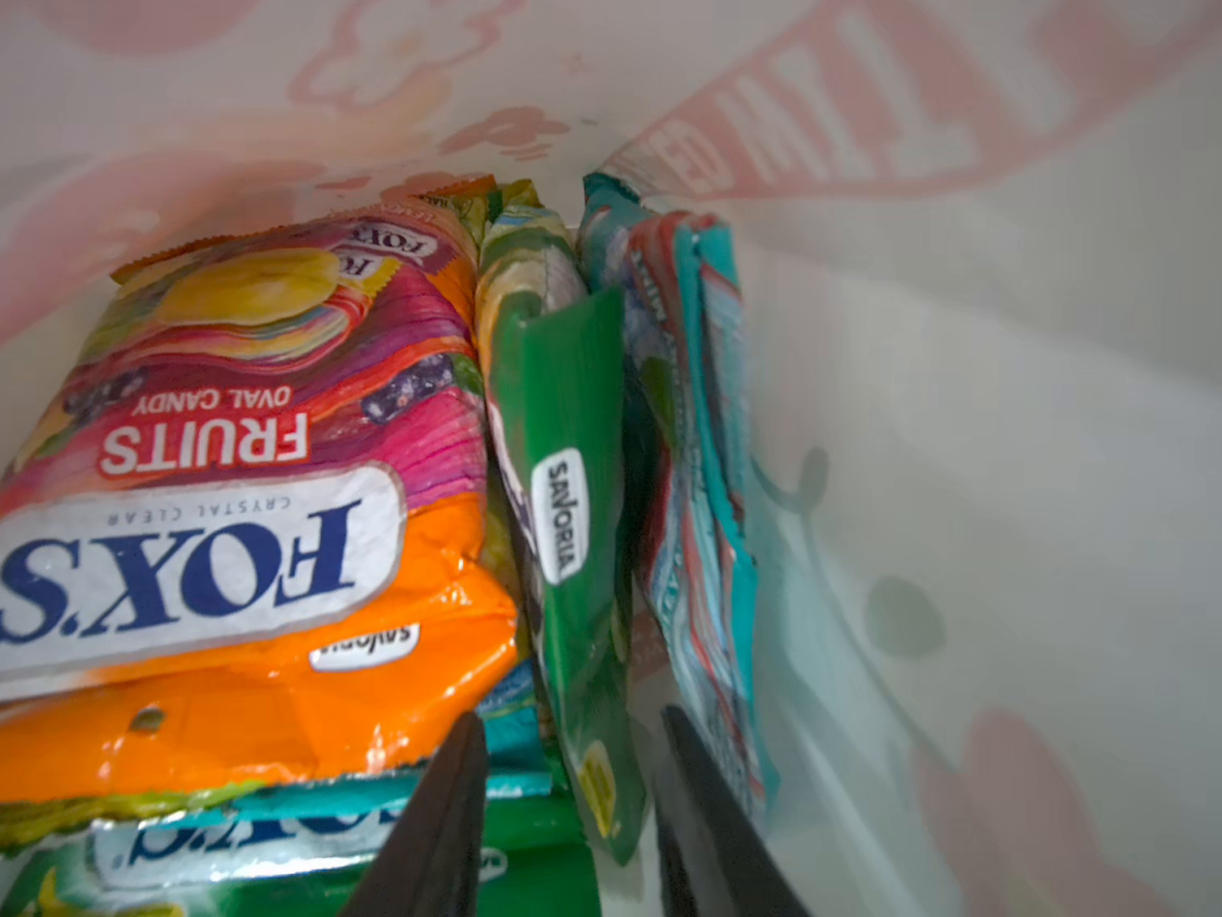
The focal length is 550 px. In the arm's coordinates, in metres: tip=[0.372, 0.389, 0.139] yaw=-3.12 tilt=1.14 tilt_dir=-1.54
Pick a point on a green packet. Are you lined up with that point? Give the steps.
Green packet: at (569, 376)
Where the gripper would land, going straight down: (565, 750)
Gap right in the picture ≈ 0.002 m
Gap up in the picture ≈ 0.047 m
Picture right, in the arm's axes = (cos(yaw), sin(yaw)) = (cos(-3.12), sin(-3.12)) = (-1.000, -0.022)
Picture up, in the arm's axes = (-sin(yaw), cos(yaw)) = (0.022, -1.000)
Move = gap right × picture right + gap up × picture up = 0.002 × (-1.000, -0.022) + 0.047 × (0.022, -1.000) = (-0.001, -0.047) m
Goal = tip + move = (0.372, 0.389) + (-0.001, -0.047) = (0.371, 0.342) m
Length of the move = √((-0.001)² + (-0.047)²) = 0.047 m
Lined up (within 0.02 m)? 0.047 ≥ 0.02, so no
